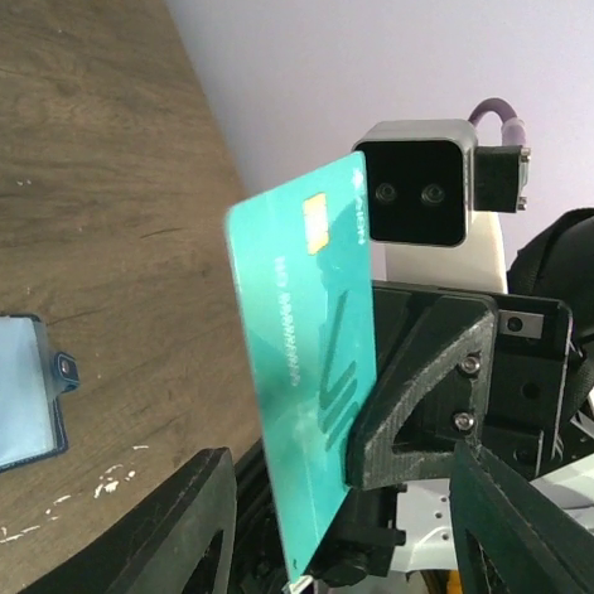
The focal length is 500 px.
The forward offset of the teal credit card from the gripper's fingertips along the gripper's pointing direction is 0.6 in.
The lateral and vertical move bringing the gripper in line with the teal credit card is 0.3 in left and 0.6 in up.
